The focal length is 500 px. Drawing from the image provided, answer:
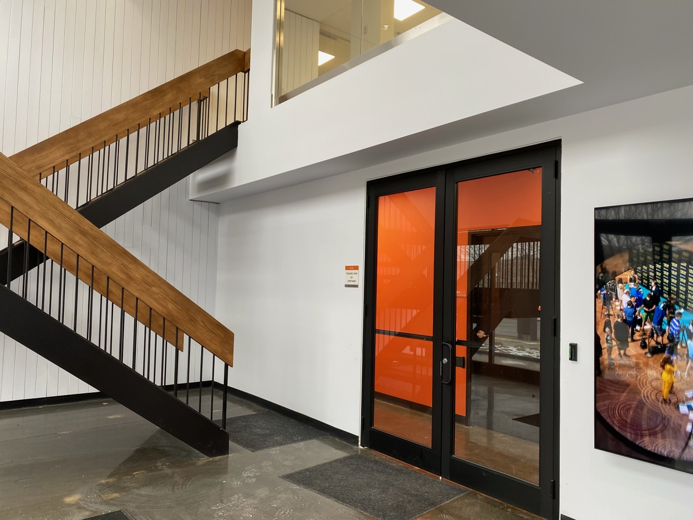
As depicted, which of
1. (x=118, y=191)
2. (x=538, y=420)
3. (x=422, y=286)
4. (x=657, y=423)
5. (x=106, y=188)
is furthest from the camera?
(x=106, y=188)

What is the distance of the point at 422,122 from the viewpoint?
361cm

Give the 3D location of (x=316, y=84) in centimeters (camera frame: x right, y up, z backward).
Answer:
(-28, 169, -480)

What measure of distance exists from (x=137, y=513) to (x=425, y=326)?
2.49 m

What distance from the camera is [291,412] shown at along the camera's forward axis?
5648 millimetres

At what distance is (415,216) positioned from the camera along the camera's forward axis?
14.3 ft

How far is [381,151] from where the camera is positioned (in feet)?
13.9

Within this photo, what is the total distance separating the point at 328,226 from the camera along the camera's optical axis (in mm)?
5273

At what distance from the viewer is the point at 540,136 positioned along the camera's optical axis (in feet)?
11.2

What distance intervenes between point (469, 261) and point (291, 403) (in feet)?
9.46

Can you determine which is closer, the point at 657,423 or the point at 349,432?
the point at 657,423

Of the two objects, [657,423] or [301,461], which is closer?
[657,423]

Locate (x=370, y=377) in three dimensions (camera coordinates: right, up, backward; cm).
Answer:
(23, -111, -470)

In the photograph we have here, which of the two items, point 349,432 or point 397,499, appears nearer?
point 397,499

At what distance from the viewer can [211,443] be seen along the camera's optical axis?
4.35m

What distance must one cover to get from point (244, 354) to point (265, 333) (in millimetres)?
615

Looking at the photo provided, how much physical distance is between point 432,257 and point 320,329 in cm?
171

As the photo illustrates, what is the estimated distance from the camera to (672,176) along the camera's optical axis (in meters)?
2.77

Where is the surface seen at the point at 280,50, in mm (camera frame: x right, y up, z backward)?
(-727, 2298, -5496)

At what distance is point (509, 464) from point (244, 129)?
14.2 ft

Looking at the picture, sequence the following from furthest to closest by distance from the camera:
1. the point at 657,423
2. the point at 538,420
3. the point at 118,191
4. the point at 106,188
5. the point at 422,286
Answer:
the point at 106,188 > the point at 118,191 > the point at 422,286 > the point at 538,420 > the point at 657,423

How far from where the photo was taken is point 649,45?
7.36 ft

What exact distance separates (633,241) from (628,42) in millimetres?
1120
